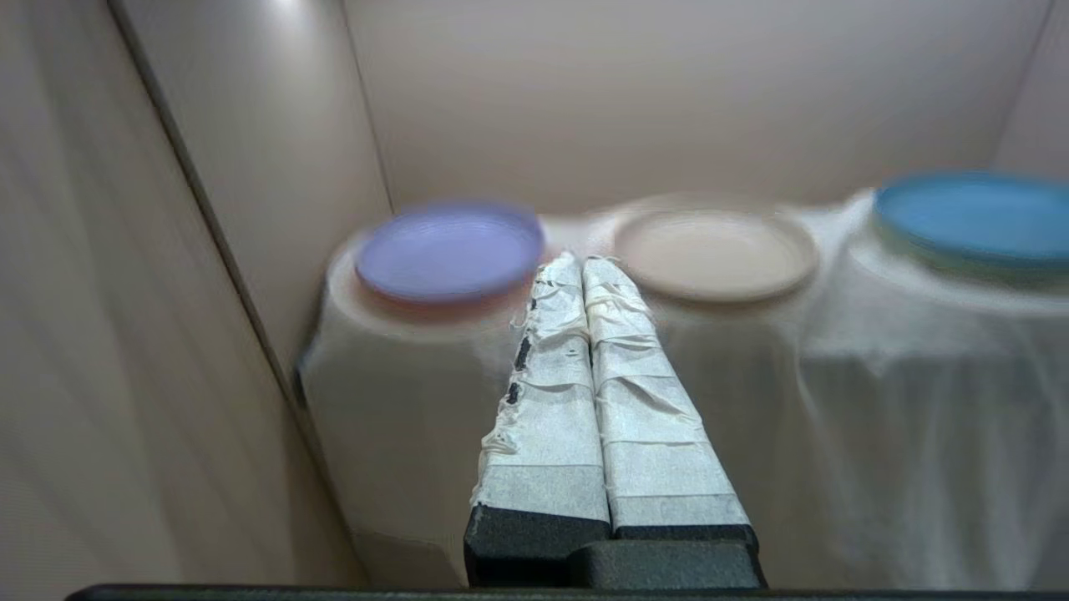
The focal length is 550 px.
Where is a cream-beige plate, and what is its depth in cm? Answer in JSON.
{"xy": [703, 255], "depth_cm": 55.5}
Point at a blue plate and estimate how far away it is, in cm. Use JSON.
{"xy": [981, 218], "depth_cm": 55.1}
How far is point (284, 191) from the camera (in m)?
0.509
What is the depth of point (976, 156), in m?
0.688
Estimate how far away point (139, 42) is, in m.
0.342
